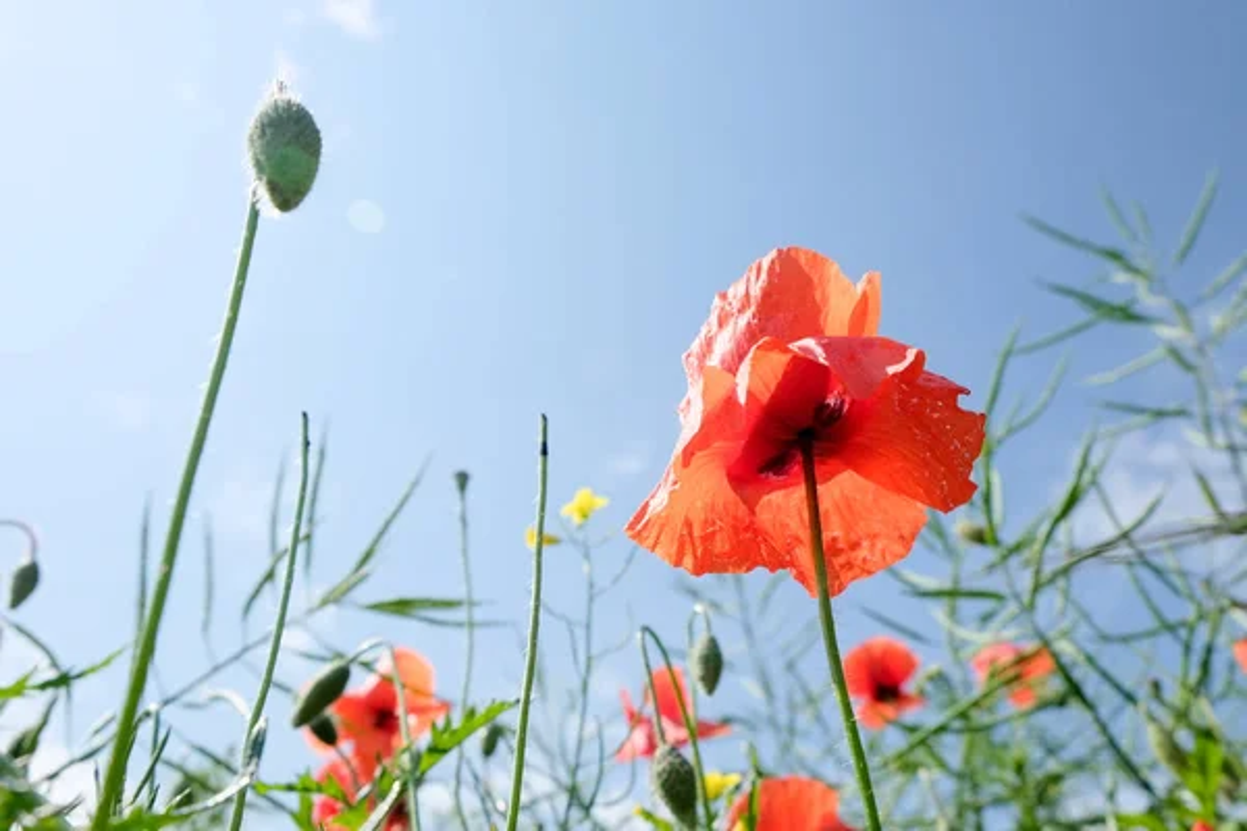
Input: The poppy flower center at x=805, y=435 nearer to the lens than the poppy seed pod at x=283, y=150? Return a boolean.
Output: false
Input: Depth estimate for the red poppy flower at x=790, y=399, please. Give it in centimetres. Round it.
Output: 36cm
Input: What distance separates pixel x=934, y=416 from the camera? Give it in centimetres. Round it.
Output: 34cm
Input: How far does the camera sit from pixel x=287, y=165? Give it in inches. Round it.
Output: 10in
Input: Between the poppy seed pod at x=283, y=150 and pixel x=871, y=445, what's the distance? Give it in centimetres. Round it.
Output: 15cm
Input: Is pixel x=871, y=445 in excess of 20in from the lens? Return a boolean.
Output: false
